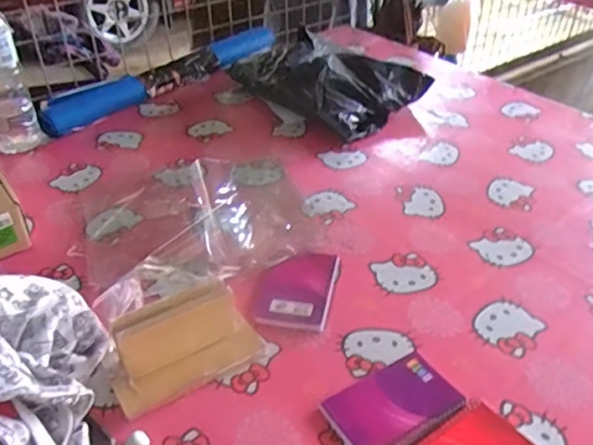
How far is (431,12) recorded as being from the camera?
1.657 meters

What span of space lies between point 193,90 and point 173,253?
536 millimetres

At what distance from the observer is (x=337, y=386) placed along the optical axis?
0.614m

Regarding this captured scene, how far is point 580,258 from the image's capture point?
78.5 cm

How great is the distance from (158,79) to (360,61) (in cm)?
40.3

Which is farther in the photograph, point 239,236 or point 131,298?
point 239,236

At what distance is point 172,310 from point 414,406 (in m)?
0.266

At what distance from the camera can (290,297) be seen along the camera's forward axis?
2.321 ft

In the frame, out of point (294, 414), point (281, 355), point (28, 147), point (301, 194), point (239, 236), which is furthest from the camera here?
point (28, 147)

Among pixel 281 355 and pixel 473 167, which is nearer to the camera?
pixel 281 355

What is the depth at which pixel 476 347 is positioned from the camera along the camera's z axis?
0.662 m

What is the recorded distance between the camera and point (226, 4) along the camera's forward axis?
133.8 centimetres

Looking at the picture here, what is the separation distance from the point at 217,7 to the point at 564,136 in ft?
2.622

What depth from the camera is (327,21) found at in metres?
1.708

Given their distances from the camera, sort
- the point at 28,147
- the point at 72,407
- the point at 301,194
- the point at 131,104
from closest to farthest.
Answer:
1. the point at 72,407
2. the point at 301,194
3. the point at 28,147
4. the point at 131,104

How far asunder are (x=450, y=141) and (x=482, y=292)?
0.398 meters

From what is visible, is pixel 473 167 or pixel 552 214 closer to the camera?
pixel 552 214

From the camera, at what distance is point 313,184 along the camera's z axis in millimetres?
926

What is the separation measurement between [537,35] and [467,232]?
5.635ft

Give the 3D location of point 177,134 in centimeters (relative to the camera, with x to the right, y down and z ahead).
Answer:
(-21.9, -16.2, 106.6)

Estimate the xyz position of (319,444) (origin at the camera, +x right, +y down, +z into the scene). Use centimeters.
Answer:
(2.2, 21.6, 56.4)

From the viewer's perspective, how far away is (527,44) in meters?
2.224

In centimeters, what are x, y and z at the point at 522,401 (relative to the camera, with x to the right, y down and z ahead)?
(23.4, 18.5, 60.2)
